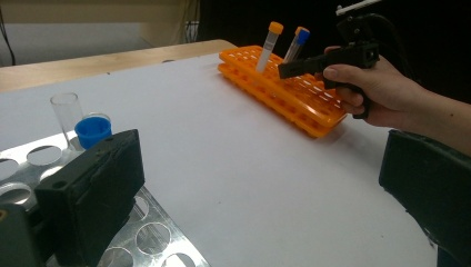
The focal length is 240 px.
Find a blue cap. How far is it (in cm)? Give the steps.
Pixel: (93, 126)
Opposite edges: (78, 138), (107, 120)
Size in the image = √((107 - 78)² + (138 - 120)²) = 34 px
Physical size ≈ 1.7 cm
Distance from the camera = focal length × physical size / size in the image = 240 × 1.7 / 34 = 12.0 cm
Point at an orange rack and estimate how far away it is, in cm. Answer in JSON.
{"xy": [297, 96], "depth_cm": 39.0}
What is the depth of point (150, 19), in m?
1.598
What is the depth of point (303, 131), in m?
0.399
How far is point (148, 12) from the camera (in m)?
1.562
